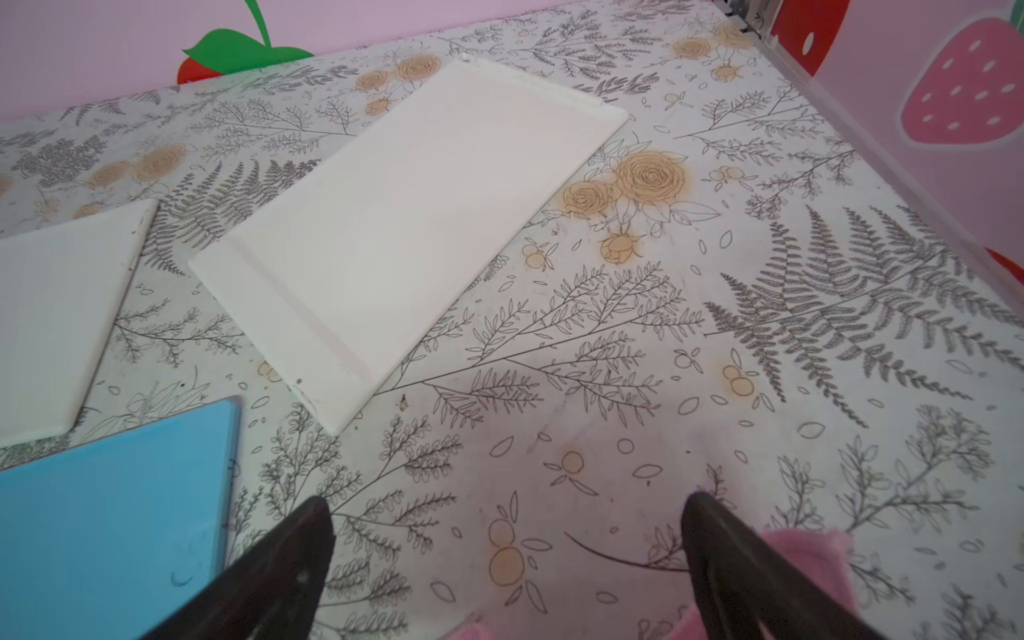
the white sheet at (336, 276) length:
25 centimeters
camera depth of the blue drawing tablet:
15 centimeters
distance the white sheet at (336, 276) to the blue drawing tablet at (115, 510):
13 centimeters
